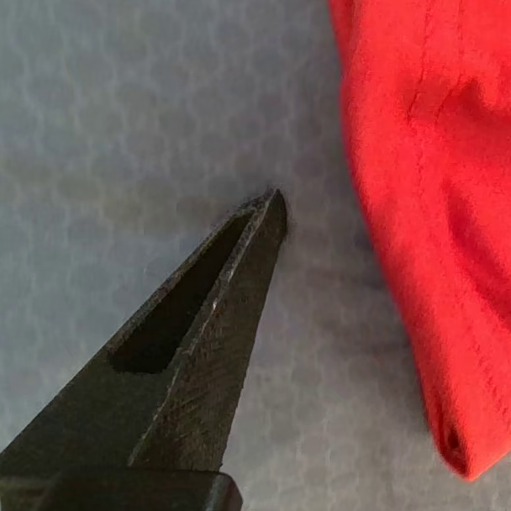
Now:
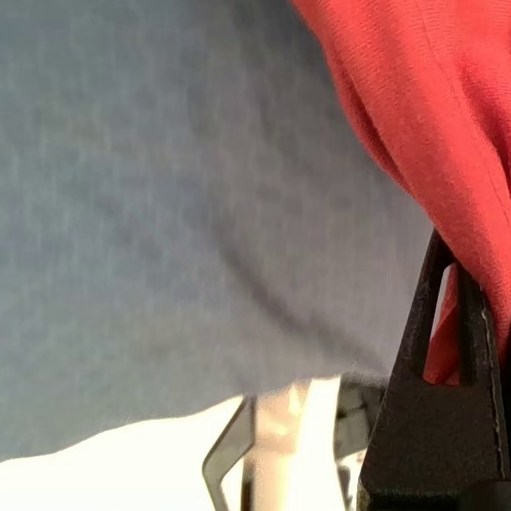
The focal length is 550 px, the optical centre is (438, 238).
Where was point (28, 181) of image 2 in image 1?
out of view
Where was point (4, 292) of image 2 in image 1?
out of view
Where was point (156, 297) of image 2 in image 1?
out of view
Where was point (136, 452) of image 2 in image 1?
out of view
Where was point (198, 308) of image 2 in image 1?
out of view
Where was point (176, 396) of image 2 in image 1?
out of view
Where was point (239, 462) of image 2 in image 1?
out of view
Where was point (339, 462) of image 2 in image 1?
out of view
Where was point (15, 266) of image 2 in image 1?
out of view
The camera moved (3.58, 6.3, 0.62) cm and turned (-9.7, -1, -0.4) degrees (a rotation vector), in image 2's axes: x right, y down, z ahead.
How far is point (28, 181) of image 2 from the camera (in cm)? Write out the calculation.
In image 1: out of view, so can't triangulate
Estimated depth ≈ 12.6 cm
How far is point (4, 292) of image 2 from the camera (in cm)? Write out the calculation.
In image 1: out of view, so can't triangulate
Estimated depth ≈ 13.4 cm
